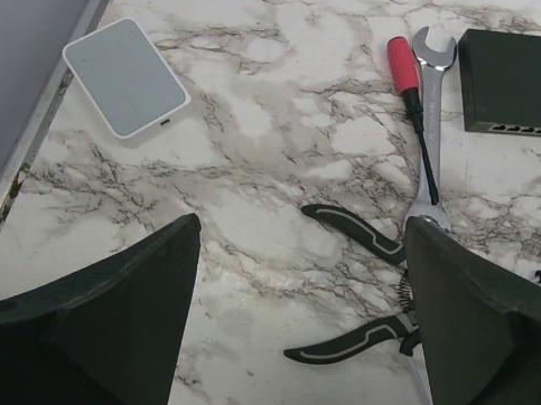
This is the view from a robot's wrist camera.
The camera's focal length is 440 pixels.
[request] is the wrench at (434, 62) more right than the gripper fingers
[reply] Yes.
[request] how far left-right is the red-handled screwdriver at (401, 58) relative to the hand
Roughly is fine.
[reply] Right by 8 centimetres.
[request] How far to go forward till I'm level with the black box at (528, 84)? Roughly is fine.
[reply] Approx. 25 centimetres.
[request] Side of the black box with respect to the end effector: left or right?
[reply] Right.
